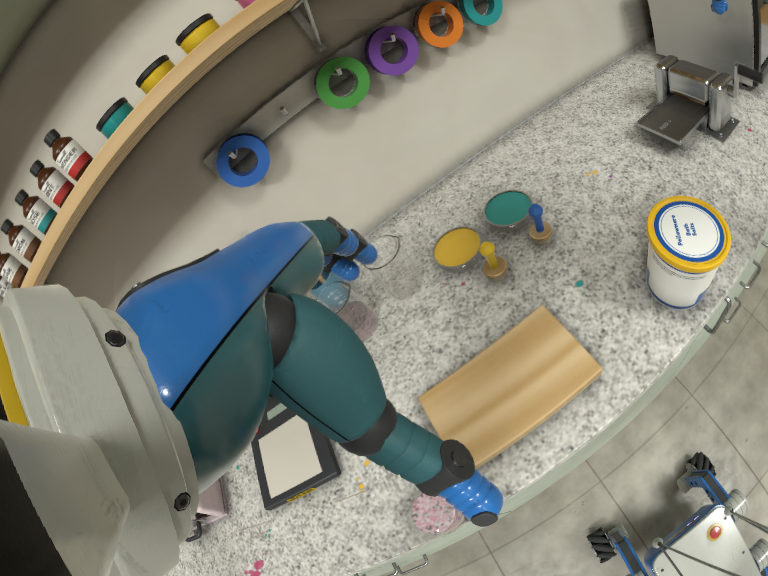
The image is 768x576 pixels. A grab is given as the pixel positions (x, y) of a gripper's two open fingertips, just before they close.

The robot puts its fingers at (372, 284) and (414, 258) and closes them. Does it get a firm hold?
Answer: Yes

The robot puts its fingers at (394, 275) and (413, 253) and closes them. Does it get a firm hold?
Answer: No

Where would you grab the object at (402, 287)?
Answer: [[375, 286], [414, 250]]

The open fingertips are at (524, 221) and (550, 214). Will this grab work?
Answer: Yes

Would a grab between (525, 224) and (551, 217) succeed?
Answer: Yes

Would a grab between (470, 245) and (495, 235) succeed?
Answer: No

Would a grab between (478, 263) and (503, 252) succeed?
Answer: Yes

